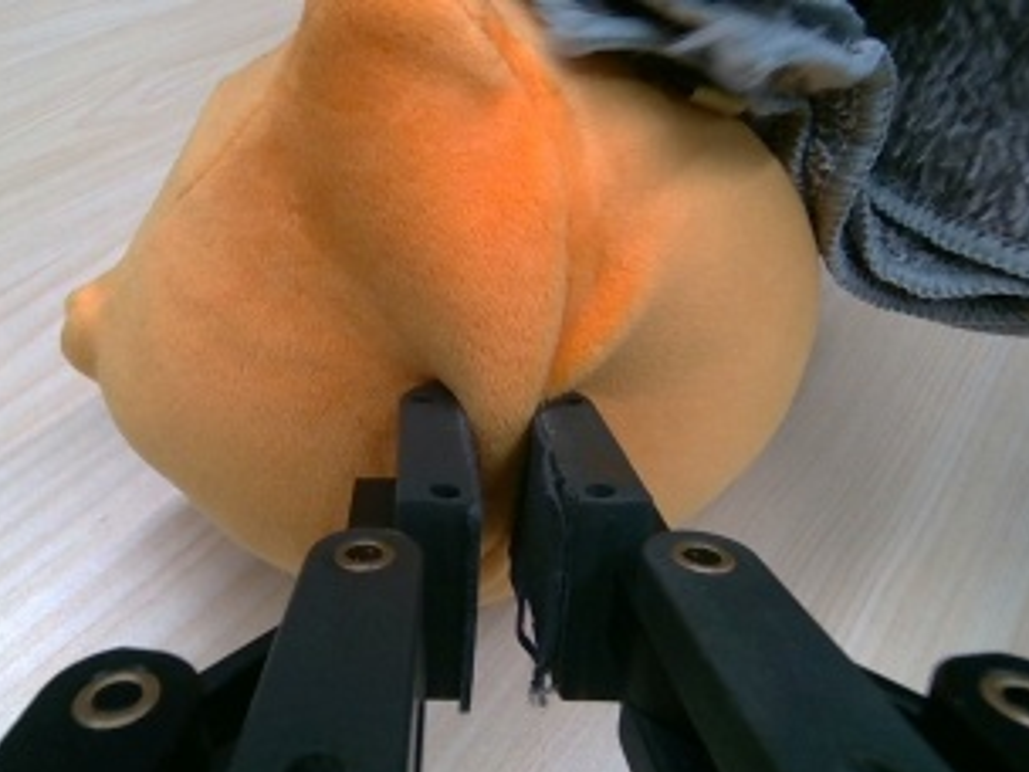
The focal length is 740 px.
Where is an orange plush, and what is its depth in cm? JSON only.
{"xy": [455, 211], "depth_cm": 10.8}
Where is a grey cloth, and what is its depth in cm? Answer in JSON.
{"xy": [946, 113], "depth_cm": 13.3}
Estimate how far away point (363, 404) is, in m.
0.11
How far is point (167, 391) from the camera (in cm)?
11.9
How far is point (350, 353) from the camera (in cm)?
10.3
